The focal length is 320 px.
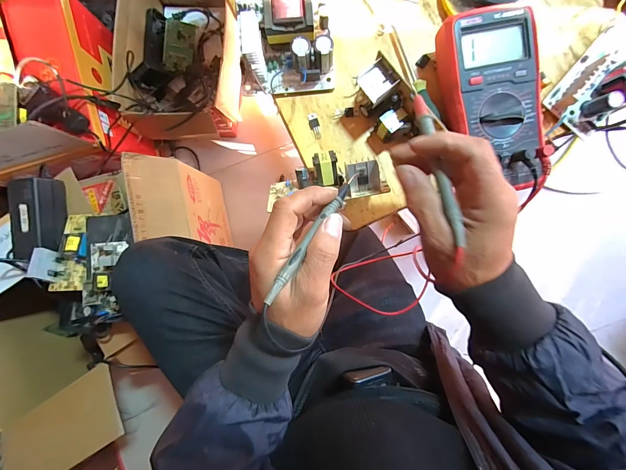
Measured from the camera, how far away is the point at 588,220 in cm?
89.0

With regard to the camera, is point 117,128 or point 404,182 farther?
point 117,128

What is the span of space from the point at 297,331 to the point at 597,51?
43.0cm

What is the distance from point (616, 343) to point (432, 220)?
103.8cm

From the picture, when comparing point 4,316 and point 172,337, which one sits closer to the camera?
point 172,337

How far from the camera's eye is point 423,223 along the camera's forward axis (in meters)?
0.247

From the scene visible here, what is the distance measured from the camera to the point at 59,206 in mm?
623

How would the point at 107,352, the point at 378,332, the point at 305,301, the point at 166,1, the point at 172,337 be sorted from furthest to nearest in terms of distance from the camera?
1. the point at 166,1
2. the point at 107,352
3. the point at 378,332
4. the point at 172,337
5. the point at 305,301

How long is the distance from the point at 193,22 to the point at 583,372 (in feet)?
3.640

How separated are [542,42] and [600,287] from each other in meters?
0.820

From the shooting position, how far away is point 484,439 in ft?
0.894

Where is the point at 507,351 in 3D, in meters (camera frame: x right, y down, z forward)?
(0.162, 0.097, 0.265)

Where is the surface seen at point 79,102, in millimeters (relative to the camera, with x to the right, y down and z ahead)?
(-496, -280, 675)

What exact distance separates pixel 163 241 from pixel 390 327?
1.322ft

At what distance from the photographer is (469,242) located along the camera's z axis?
23.3 cm

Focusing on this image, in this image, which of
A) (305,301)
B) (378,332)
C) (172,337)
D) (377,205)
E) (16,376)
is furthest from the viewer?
(16,376)

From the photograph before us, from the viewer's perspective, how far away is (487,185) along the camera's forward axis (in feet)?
0.722

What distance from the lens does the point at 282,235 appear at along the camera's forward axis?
0.251 m

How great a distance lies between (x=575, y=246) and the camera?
874 millimetres

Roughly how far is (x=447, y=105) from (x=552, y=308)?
222 millimetres

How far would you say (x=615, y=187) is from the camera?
0.934m

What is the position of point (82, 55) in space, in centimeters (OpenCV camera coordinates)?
(-50.6, -39.4, 69.5)

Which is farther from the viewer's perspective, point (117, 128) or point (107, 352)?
point (117, 128)
